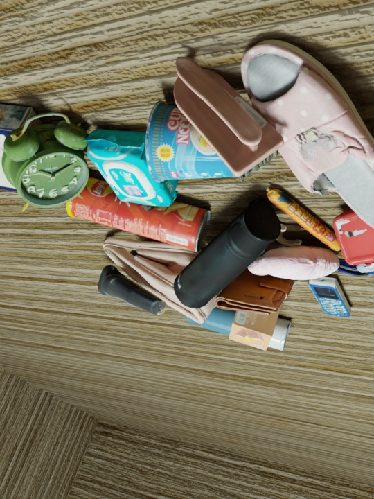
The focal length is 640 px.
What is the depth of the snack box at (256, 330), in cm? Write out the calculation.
Edge pixels: (233, 319), (273, 332)
Physical size across the view ≈ 7.9 cm
Size in pixels = √((273 - 233)² + (332 - 319)²) = 42 px
Distance from the camera = focal length × physical size / size in pixels = 640 × 7.9 / 42 = 120.4 cm
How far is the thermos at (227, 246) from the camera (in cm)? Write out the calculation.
Edge pixels: (180, 302), (274, 210)
Physical size across the view ≈ 19.9 cm
Size in pixels = √((274 - 180)² + (302 - 210)²) = 132 px
Distance from the camera = focal length × physical size / size in pixels = 640 × 19.9 / 132 = 96.5 cm
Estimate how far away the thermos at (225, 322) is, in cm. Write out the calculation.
Edge pixels: (186, 317), (284, 346)
Physical size across the view ≈ 21.2 cm
Size in pixels = √((284 - 186)² + (346 - 317)²) = 102 px
Distance from the camera = focal length × physical size / size in pixels = 640 × 21.2 / 102 = 133.0 cm
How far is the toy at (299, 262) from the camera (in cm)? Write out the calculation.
Edge pixels: (248, 265), (339, 265)
Physical size across the view ≈ 14.0 cm
Size in pixels = 339 - 248 = 91 px
Distance from the camera = focal length × physical size / size in pixels = 640 × 14.0 / 91 = 98.5 cm
